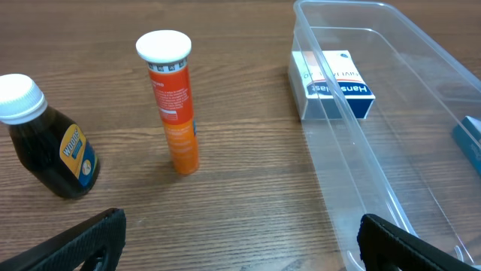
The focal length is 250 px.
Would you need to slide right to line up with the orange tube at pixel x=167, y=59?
no
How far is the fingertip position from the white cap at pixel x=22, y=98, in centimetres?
Around 16.3 cm, I'd say.
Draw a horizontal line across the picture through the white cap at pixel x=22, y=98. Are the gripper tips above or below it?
The gripper tips appear below the white cap at pixel x=22, y=98 in the picture.
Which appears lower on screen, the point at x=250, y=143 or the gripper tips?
The gripper tips are lower in the photo.
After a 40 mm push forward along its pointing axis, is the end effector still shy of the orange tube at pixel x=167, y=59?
yes
